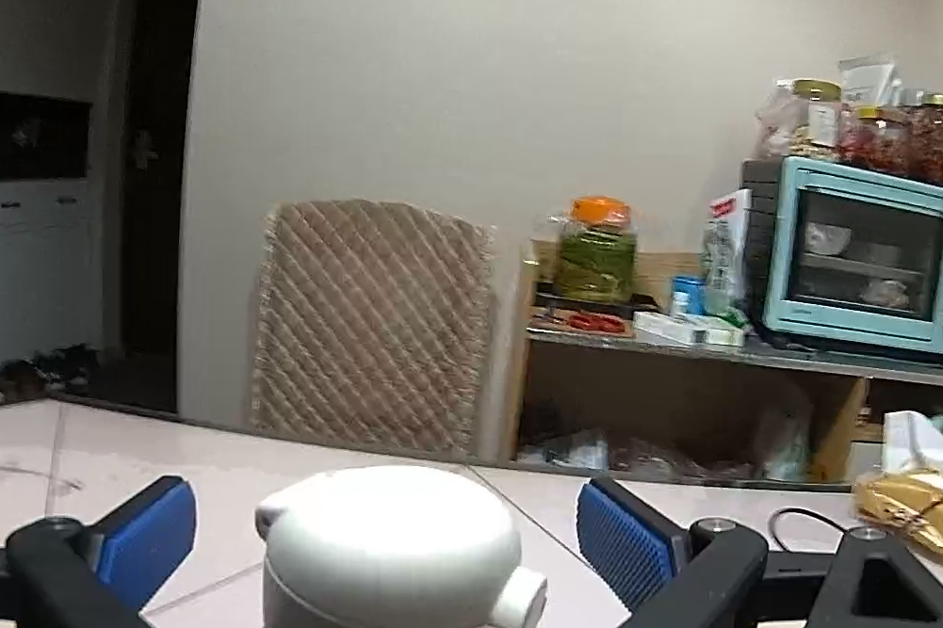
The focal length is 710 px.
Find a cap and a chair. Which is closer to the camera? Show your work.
Cap: at (392, 569), depth ≈ 12.0 cm
Chair: at (373, 329), depth ≈ 129.4 cm
Comparison: 12.0 < 129.4
Closer to the camera: cap
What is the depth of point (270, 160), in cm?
143.5
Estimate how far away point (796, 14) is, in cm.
115.6
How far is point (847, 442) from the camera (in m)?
0.96
